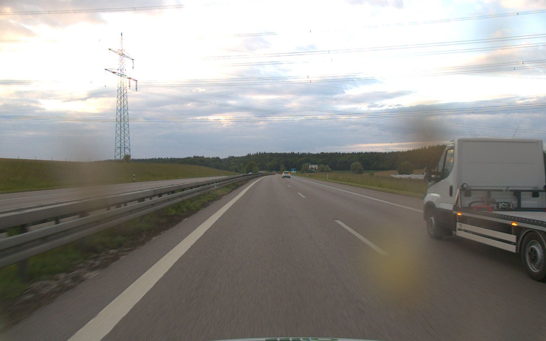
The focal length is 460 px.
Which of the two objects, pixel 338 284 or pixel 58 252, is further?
pixel 58 252

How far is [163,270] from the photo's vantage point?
22.7ft

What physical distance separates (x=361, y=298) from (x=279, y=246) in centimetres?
374

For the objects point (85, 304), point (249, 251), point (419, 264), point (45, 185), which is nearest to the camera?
point (85, 304)

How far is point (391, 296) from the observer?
5.59 metres

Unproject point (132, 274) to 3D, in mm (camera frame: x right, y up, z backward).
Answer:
(-2071, -1462, -6578)

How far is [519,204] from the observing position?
26.1 ft

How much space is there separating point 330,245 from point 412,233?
2.86m

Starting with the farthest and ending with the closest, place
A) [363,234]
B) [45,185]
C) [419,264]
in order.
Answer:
[45,185] > [363,234] > [419,264]

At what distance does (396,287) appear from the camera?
19.8 feet

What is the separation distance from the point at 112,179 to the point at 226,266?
5627 centimetres

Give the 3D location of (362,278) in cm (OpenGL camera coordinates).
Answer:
(120, -149, -647)

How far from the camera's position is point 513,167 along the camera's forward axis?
8.18 meters

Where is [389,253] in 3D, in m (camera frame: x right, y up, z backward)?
(2.09, -1.52, -8.56)

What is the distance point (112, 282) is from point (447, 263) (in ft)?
17.1

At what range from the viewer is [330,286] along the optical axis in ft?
19.8

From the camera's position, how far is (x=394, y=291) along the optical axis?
585 cm

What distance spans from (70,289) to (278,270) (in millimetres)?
2908

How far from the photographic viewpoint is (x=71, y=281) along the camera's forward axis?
6.21 metres

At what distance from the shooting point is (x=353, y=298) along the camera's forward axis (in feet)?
17.9

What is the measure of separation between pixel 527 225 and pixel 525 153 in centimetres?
200

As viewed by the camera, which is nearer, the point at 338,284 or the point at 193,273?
the point at 338,284

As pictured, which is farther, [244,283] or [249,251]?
[249,251]
